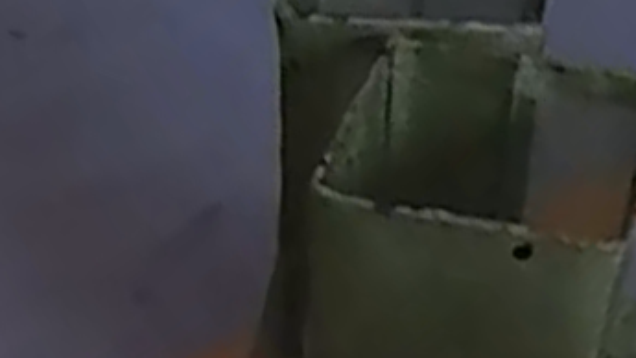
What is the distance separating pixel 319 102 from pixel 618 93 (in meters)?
0.163

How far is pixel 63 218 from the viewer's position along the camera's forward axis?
1.394 m

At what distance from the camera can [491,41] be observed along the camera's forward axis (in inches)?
29.03

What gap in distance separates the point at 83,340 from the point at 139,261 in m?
0.107

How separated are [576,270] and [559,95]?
0.500ft

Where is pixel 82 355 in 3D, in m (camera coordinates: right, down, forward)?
(-0.258, 0.193, 1.477)

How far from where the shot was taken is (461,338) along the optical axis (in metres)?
0.617

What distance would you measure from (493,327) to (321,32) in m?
0.209

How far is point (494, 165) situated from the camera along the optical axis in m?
0.773

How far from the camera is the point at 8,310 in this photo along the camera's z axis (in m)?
1.418

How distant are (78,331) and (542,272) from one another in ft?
3.113

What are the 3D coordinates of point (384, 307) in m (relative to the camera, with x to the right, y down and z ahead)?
(0.030, 0.058, 0.622)

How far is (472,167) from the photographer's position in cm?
77.5

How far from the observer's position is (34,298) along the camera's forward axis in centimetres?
142.7

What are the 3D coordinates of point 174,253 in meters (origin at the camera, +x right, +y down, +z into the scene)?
(-0.154, 0.080, 1.460)

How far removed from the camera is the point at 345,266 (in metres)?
0.618

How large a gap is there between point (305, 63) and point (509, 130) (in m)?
0.115

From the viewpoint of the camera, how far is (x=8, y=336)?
1435mm
